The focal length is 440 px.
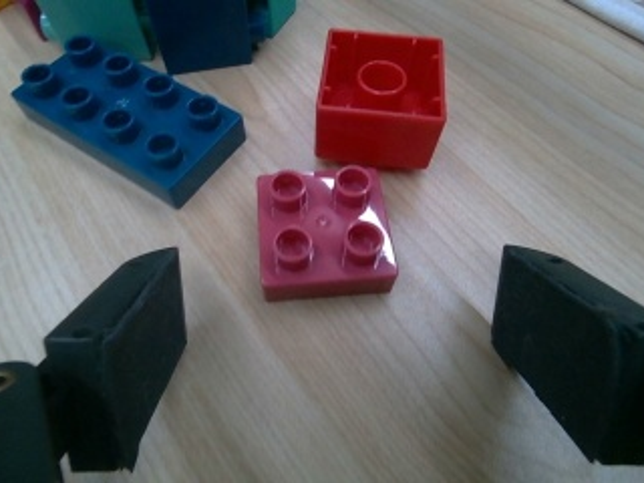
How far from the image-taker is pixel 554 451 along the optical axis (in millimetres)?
93

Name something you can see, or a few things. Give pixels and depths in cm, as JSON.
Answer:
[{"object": "small dark-pink square plastic brick", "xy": [327, 234], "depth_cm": 10.6}, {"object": "long dark-blue eight-stud brick", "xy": [129, 115], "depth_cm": 11.7}, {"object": "red square brick", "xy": [381, 95], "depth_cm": 11.3}]

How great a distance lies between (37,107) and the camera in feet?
0.400

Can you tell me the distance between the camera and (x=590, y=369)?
65mm

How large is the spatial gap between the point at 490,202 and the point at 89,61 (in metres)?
0.126

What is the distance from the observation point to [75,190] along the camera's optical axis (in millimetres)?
120

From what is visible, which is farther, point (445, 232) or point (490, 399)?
point (445, 232)

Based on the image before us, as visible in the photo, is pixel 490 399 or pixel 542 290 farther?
pixel 490 399

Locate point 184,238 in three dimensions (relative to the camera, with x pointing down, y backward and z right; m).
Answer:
(-0.001, -0.114, -0.037)

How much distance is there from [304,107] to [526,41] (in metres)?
0.085

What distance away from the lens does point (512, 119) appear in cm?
14.0

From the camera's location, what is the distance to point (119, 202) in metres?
0.119

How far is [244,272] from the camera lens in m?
0.110

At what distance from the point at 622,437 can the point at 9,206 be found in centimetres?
14.4

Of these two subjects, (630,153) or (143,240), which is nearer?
(143,240)

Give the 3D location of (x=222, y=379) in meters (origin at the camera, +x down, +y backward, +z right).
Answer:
(0.031, -0.097, -0.022)

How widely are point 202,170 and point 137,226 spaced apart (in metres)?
0.023

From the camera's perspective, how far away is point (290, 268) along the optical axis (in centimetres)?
10.0
